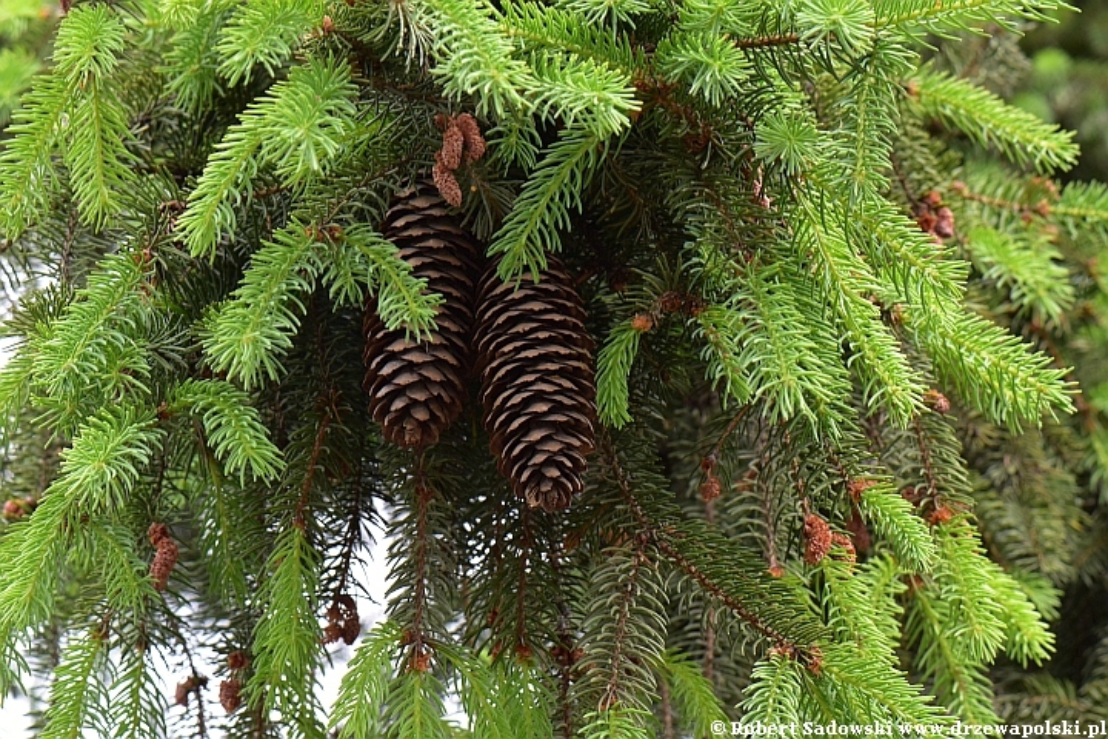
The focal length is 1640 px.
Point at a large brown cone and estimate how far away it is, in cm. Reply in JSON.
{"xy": [440, 359], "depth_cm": 66.1}
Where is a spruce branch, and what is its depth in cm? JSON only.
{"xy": [991, 120], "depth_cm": 84.6}
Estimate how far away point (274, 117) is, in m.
0.62
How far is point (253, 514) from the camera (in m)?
0.73
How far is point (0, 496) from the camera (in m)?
0.82
